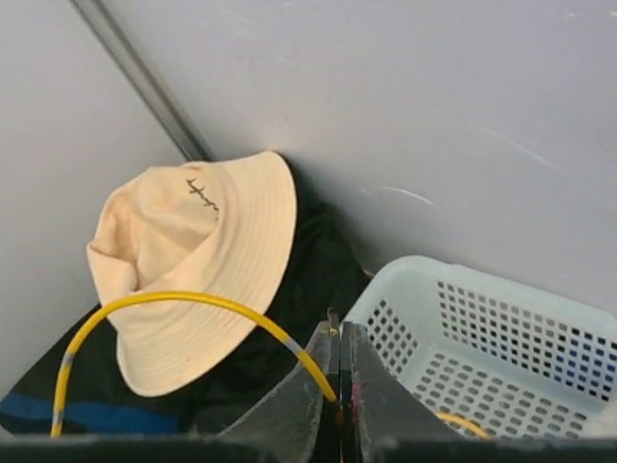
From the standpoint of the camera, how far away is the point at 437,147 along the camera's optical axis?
41.2 centimetres

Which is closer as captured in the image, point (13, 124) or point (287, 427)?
point (287, 427)

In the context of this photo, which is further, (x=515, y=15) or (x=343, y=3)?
(x=343, y=3)

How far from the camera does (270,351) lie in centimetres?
55.6

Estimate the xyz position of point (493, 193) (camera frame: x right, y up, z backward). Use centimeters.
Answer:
(13.6, 2.7, -40.6)

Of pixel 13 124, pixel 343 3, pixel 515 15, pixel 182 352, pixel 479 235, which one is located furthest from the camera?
pixel 13 124

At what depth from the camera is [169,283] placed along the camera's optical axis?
530 millimetres

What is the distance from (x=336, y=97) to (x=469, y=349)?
0.276 meters

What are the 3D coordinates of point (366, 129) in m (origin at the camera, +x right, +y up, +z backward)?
(0.048, 0.082, -0.457)

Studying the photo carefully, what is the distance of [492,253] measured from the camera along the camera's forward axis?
470 millimetres

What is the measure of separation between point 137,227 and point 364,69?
0.324 meters

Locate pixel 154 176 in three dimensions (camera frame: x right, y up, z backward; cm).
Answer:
(-16.1, 5.7, -61.2)

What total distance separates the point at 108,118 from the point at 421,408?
0.659m

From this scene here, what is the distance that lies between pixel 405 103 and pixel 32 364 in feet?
1.894

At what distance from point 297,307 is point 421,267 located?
0.131 meters

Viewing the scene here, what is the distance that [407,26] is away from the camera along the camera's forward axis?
1.117 ft

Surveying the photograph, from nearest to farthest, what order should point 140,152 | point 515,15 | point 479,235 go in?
1. point 515,15
2. point 479,235
3. point 140,152

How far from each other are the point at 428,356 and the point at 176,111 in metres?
0.421

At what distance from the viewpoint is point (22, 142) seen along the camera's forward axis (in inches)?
24.36

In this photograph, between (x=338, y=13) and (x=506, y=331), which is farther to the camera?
(x=506, y=331)

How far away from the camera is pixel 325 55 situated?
0.420 m

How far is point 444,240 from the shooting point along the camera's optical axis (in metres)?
0.510

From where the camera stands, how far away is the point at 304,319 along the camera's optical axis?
0.554m
